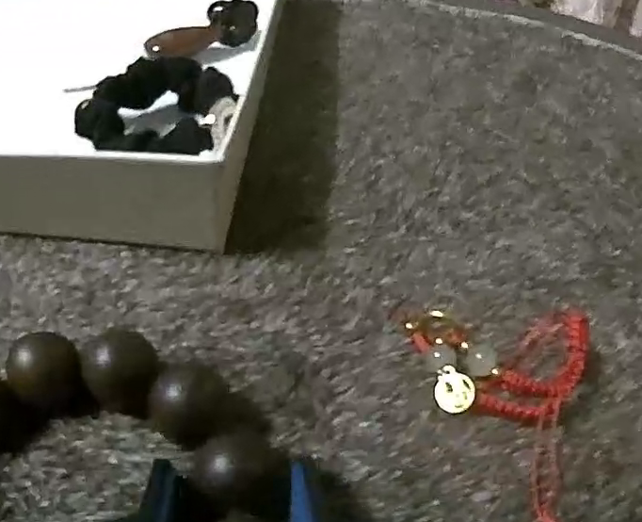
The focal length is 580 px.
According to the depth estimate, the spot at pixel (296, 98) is 9.7 inches from the camera.
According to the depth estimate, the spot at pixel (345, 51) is 11.4 inches from the camera.
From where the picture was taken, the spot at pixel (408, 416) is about 5.5 inches away.
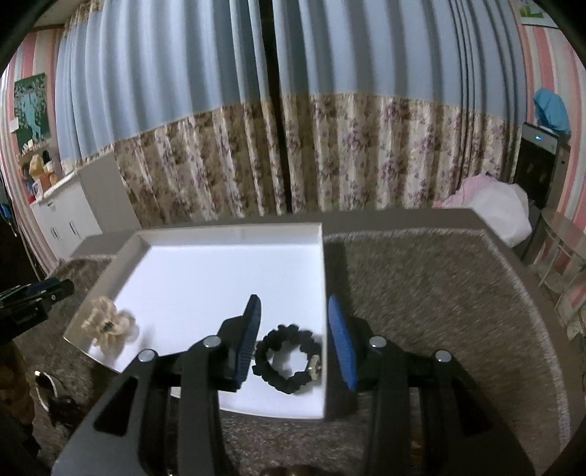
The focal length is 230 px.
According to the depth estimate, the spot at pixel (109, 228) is 38.3 inches from the camera.
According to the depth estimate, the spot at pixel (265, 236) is 12.8 inches from the camera.
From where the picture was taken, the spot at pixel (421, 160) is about 49.9 inches away.
